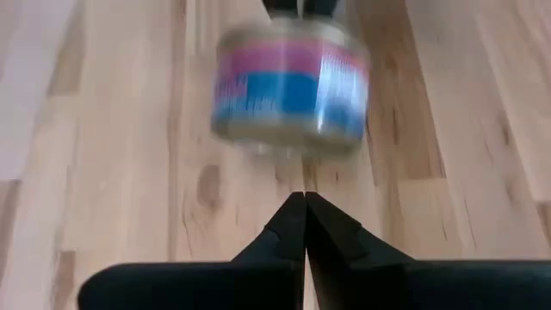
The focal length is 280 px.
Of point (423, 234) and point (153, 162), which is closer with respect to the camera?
point (423, 234)

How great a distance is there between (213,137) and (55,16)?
0.687 ft

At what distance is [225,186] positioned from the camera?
0.191 metres

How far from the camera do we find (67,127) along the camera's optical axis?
0.735 feet

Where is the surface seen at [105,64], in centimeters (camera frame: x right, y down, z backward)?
(-15.0, -7.7, -23.6)

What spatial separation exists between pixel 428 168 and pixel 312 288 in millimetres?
102

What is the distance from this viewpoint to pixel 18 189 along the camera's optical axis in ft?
0.705

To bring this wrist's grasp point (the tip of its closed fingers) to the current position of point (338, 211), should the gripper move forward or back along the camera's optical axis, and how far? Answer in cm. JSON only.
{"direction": "back", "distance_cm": 2.4}

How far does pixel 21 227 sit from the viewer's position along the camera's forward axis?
20.5cm

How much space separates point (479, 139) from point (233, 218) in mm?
164

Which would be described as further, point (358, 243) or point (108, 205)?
point (108, 205)

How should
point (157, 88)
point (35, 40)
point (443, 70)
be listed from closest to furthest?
1. point (443, 70)
2. point (157, 88)
3. point (35, 40)

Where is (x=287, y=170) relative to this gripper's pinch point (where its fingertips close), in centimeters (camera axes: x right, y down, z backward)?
(-0.6, -0.8, -7.8)

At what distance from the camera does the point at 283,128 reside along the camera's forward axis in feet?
0.383

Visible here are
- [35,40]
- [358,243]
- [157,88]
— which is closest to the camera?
[358,243]

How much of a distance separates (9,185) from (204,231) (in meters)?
0.167

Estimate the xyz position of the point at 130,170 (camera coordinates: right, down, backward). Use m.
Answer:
(-0.111, 0.011, -0.205)

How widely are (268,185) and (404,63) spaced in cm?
12.8

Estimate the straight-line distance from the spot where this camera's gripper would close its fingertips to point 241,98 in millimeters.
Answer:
52

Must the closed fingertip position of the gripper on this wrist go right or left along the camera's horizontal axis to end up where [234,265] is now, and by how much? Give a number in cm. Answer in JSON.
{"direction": "left", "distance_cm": 1.6}

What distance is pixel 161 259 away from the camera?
183 millimetres

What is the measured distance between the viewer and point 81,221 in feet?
0.654

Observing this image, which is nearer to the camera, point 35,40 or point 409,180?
point 409,180

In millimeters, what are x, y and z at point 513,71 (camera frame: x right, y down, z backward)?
(153, -55, -182)

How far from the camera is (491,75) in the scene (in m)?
0.183

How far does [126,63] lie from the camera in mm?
232

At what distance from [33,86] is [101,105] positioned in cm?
7.5
